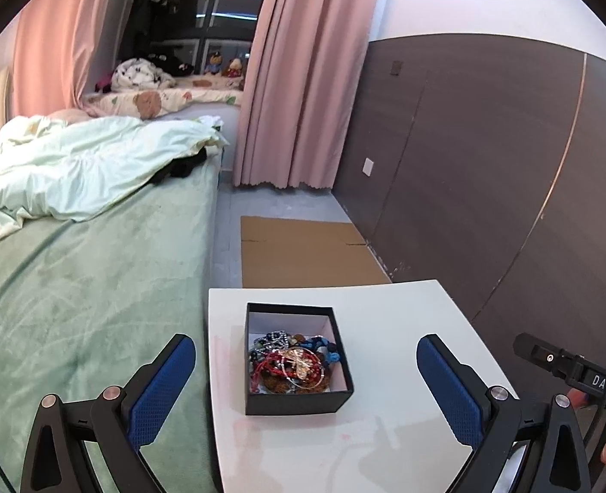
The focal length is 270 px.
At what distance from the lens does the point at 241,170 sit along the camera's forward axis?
63.53 inches

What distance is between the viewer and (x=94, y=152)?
2.434 feet

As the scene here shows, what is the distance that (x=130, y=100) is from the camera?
1241 mm

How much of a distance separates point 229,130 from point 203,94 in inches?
11.93

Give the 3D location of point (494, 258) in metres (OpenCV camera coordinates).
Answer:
(0.595, 0.030, 0.665)

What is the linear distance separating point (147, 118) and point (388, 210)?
1547 mm

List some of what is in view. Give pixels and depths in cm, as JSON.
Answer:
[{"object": "white table", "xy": [389, 455], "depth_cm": 21.2}, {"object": "black box", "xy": [298, 403], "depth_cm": 22.3}, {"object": "jewelry", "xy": [292, 364], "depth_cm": 25.9}]

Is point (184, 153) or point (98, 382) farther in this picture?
point (184, 153)

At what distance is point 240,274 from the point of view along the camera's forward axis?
106.4 cm

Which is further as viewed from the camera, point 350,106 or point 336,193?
point 336,193

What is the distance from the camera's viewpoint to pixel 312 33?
117.5 cm

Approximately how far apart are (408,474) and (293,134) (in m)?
1.637

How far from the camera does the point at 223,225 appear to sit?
52.57 inches

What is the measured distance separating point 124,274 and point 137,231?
13.0 cm

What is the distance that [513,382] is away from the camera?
518 mm

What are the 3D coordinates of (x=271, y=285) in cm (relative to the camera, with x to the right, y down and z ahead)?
(-12.5, 15.4, 104.5)

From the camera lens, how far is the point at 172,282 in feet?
1.204

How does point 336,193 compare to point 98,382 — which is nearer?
point 98,382
